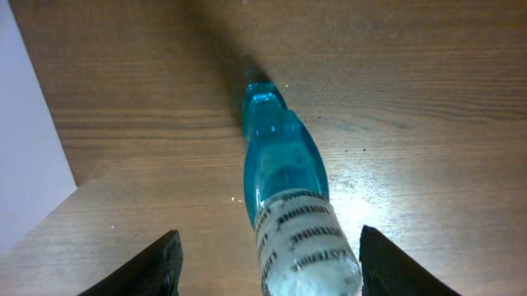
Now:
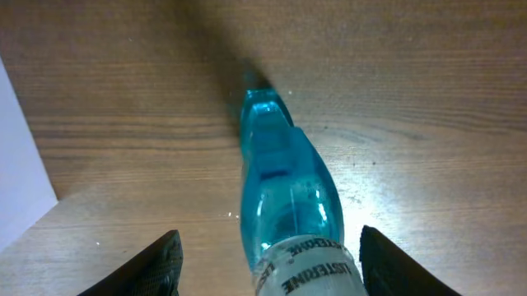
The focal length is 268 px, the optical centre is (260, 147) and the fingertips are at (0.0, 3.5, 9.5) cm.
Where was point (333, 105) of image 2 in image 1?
[326, 97]
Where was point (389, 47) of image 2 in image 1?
[375, 43]
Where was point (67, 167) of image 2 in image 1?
[86, 155]
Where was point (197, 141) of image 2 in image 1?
[202, 130]
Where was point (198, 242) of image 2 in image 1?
[203, 226]
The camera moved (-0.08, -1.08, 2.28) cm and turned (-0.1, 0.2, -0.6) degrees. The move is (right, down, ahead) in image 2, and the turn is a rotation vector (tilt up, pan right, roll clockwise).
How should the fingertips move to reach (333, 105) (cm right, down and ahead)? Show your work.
Same point in image 1: (326, 97)
Lens distortion: small
With the camera's turn undone = (326, 97) rotated by (0.1, -0.2, 0.6) degrees = (326, 97)
Parallax in y = 97 − 105 = -8 px, too small to triangulate
Depth ≈ 21.4 cm
Right of the camera = (x − centre x) × depth ÷ focal length = (333 − 260) × 21.4 ÷ 268 = 5.8 cm
Down from the camera = (y − centre y) × depth ÷ focal length = (105 − 147) × 21.4 ÷ 268 = -3.4 cm
From the fingertips = (right, down, depth) − fingertips = (5.8, -3.4, 21.4) − (0.0, 3.5, 9.5) = (5.8, -6.9, 11.9) cm
If I closed now, would that point be between the fingertips? no
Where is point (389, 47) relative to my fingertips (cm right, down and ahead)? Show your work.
Same point in image 1: (375, 43)
Lens distortion: small
With the camera's turn undone = (375, 43) rotated by (0.1, -0.2, 0.6) degrees = (375, 44)
Parallax in x = 375 − 389 = -14 px
Pixels from centre = 375 − 260 = 115 px
Depth = (focal length × move right − pixels from centre × move ahead) ÷ parallax = (268 × (-0.08) − 115 × 2.28) ÷ (-14) = (-21.44 − 262.2) ÷ (-14) = -283.64 ÷ (-14) = 20.3 cm
Right of the camera = (x − centre x) × depth ÷ focal length = (389 − 260) × 20.3 ÷ 268 = 9.8 cm
Down from the camera = (y − centre y) × depth ÷ focal length = (47 − 147) × 20.3 ÷ 268 = -7.6 cm
From the fingertips = (right, down, depth) − fingertips = (9.8, -7.6, 20.3) − (0.0, 3.5, 9.5) = (9.8, -11.1, 10.8) cm
If I closed now, would that point be between the fingertips? no
